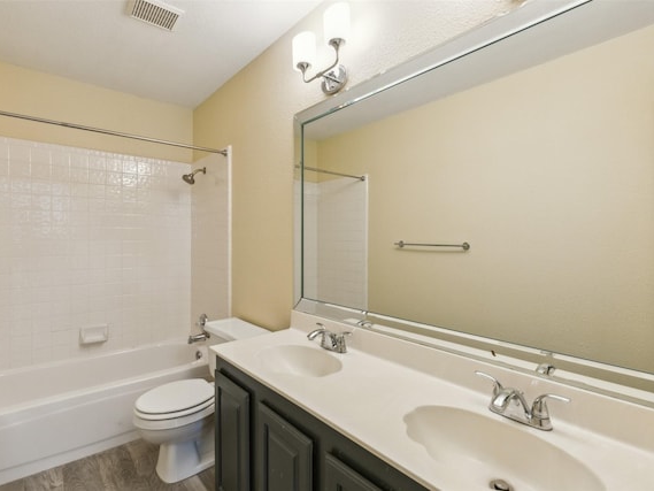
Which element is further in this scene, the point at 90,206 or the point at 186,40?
the point at 90,206

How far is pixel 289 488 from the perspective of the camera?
1.07 m

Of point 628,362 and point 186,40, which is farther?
point 186,40

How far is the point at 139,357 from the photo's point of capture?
2.67 metres

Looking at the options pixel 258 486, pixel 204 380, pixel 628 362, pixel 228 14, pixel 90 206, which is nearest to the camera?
pixel 628 362

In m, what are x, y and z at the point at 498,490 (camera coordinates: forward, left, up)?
(0.80, -0.40, -0.57)

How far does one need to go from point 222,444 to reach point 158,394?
2.11 ft

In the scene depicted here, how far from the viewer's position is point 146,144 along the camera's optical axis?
2789 millimetres

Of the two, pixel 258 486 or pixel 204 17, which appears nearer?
pixel 258 486

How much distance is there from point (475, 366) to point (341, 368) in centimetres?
47

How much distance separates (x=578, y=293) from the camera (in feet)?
3.05

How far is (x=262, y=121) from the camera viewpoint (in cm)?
210

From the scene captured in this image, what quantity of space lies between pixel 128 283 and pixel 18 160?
109 centimetres

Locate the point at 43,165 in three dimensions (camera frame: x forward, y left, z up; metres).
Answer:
(2.37, 1.98, 0.56)

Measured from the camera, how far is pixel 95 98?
2.57 m

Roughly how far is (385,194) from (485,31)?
65 cm

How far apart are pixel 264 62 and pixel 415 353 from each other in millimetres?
1868

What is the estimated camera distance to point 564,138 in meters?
0.95

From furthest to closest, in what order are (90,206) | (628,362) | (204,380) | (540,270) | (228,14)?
1. (90,206)
2. (204,380)
3. (228,14)
4. (540,270)
5. (628,362)

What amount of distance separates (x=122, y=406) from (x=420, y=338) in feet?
6.31

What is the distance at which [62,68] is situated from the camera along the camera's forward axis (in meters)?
2.31

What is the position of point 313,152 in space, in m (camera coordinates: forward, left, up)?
(1.77, 0.07, 0.49)

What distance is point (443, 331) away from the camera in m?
1.21
